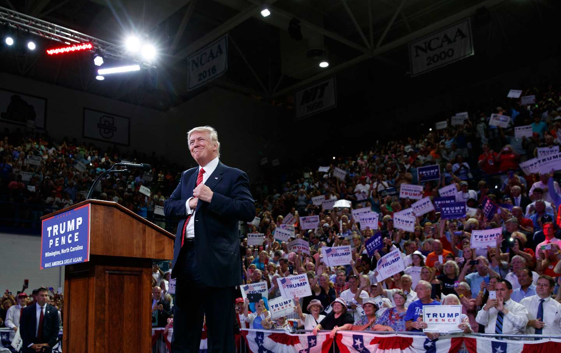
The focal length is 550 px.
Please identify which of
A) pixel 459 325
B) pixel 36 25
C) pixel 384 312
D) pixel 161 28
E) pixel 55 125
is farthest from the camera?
pixel 55 125

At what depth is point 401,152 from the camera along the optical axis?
15328 millimetres

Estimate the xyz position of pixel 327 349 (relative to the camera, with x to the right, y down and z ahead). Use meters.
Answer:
(0.57, 2.13, 6.81)

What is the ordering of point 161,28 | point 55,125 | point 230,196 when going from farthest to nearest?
point 55,125 > point 161,28 > point 230,196

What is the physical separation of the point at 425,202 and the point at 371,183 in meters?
3.85

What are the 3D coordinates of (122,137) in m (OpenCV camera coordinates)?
(-6.45, -1.59, 22.50)

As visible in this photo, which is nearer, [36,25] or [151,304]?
[151,304]

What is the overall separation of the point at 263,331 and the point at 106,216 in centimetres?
502

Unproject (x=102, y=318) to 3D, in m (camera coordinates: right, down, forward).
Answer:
(-0.91, 0.73, 2.83)

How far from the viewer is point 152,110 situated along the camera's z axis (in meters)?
23.6

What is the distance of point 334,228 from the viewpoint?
12.3 meters

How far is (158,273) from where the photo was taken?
1094 cm

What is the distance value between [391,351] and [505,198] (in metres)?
5.08

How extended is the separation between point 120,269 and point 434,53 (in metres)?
13.1

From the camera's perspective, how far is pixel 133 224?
3037 millimetres

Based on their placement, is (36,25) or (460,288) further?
(36,25)

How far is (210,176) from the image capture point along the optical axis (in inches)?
116

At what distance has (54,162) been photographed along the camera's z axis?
54.5 feet

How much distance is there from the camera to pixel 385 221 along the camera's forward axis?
10.9 metres

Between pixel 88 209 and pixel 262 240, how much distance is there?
9403mm

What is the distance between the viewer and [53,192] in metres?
14.7

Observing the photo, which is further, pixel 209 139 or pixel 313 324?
pixel 313 324

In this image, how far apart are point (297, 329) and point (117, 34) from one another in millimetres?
13267
